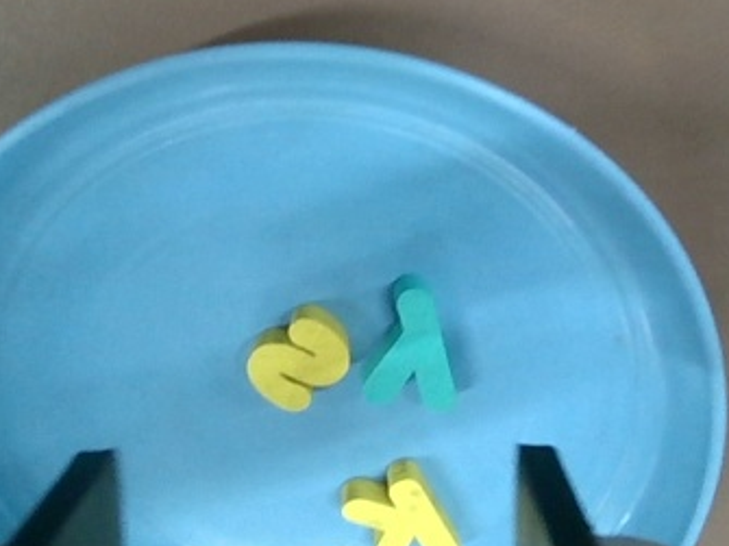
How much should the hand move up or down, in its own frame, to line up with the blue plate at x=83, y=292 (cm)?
It's 3 centimeters up.
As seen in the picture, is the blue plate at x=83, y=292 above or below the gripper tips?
In the picture, the blue plate at x=83, y=292 is above the gripper tips.
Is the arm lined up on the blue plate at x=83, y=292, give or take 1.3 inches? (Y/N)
N
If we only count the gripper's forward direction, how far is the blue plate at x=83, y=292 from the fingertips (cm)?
4 centimeters or so.
